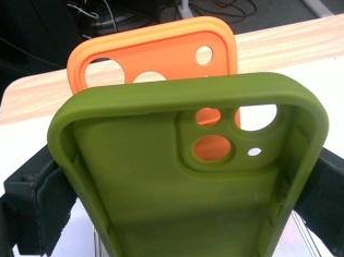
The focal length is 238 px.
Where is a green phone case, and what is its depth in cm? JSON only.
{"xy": [184, 184], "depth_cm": 8.5}
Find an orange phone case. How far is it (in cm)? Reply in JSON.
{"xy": [156, 51], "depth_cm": 10.0}
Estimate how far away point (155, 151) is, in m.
0.077
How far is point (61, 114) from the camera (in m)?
0.062
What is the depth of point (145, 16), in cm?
135.2
